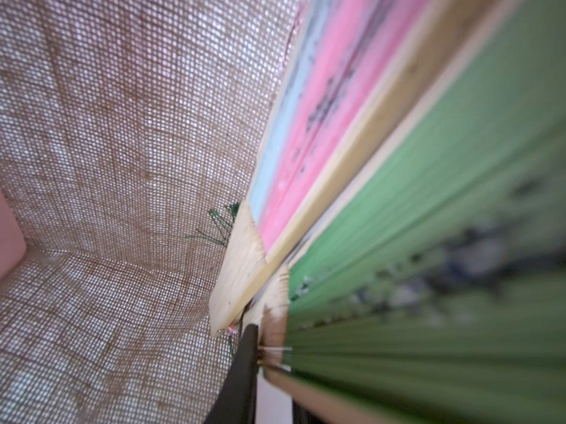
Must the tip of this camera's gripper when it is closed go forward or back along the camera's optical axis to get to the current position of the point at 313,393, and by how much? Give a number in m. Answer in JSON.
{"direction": "back", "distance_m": 0.033}

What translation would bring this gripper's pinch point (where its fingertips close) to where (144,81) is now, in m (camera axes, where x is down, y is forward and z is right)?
(-0.113, 0.025, -0.071)

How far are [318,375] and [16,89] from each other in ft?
0.611

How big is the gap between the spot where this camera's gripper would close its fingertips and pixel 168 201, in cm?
11.2

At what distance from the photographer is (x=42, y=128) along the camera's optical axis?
127mm

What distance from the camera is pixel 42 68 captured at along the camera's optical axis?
4.44 inches

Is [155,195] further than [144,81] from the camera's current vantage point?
Yes

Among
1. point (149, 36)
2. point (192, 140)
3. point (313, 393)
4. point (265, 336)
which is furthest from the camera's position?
point (192, 140)

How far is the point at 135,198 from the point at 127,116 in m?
0.051

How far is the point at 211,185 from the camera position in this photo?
154 millimetres

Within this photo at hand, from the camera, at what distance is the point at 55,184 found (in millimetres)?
146

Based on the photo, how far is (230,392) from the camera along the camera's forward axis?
0.210 ft

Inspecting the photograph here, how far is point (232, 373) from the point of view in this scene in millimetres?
70

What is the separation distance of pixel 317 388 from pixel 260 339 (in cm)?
3.3

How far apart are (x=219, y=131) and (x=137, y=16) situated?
61 mm

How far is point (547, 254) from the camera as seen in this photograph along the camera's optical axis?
0.110 feet

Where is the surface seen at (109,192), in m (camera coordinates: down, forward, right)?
(-0.012, 0.153, -0.116)

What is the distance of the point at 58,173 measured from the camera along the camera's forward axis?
142mm

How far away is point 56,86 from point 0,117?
37 millimetres

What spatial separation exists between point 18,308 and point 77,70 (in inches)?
6.04

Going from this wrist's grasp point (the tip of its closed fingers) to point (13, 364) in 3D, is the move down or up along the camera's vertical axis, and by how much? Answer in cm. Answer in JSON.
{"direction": "down", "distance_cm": 4.2}

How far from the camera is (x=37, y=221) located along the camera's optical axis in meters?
0.159

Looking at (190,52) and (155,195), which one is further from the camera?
(155,195)

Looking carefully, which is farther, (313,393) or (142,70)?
(142,70)

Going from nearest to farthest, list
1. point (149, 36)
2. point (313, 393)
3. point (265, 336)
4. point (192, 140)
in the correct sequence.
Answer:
point (313, 393), point (265, 336), point (149, 36), point (192, 140)

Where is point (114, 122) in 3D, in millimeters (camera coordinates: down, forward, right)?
(-48, 131, -97)

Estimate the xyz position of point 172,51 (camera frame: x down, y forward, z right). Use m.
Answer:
(-0.076, 0.116, -0.057)
